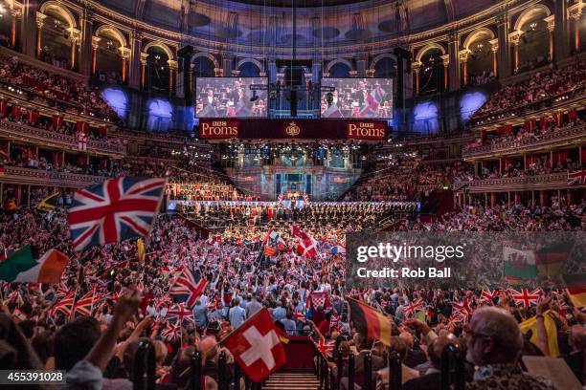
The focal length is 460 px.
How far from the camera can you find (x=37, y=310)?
826cm

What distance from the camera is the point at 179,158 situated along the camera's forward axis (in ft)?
148

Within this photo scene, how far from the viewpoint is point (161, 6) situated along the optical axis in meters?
47.3

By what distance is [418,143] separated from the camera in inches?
1805

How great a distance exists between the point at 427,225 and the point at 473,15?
23.4 m

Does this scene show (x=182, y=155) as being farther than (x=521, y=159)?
Yes

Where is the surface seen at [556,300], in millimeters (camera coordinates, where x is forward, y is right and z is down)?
(10469, 5975, 2397)

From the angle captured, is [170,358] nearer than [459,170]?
Yes

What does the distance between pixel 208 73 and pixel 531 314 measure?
153ft

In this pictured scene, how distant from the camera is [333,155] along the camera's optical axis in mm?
47344

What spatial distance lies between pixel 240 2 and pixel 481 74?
25843mm

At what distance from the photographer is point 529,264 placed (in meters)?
11.4

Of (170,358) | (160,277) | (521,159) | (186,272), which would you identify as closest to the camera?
(170,358)

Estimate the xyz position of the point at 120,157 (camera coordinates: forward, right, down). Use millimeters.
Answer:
(40656, -15204, -3327)

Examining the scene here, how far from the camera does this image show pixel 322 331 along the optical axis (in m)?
10.6

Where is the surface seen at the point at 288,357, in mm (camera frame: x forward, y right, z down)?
(11125, -104, 3907)

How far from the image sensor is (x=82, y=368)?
99.4 inches

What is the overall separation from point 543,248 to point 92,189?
34.1 ft

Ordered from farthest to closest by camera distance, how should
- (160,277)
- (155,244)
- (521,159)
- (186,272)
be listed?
(521,159)
(155,244)
(160,277)
(186,272)

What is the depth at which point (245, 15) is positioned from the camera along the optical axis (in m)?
50.1

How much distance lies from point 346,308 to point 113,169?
31959 mm

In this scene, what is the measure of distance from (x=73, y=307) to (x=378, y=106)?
3014 cm

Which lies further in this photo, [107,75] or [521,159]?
[107,75]
